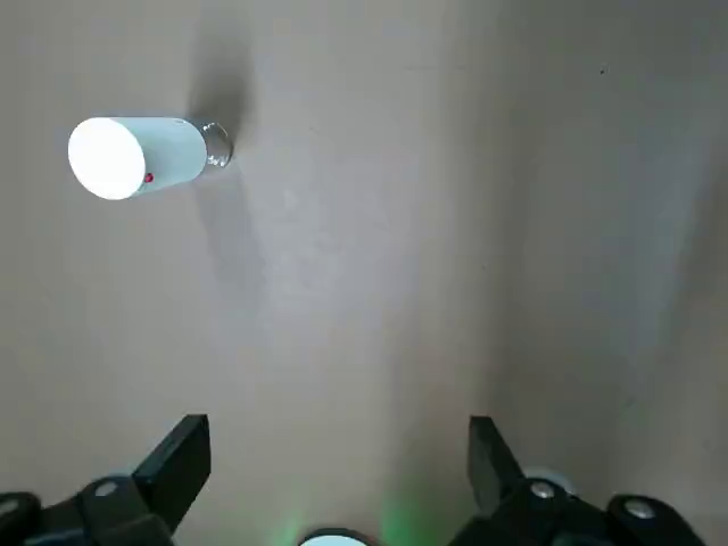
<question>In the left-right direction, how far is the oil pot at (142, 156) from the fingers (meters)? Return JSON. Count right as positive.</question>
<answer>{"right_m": -0.160}</answer>
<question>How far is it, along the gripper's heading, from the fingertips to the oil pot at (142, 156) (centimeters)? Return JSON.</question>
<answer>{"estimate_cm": 18.2}</answer>
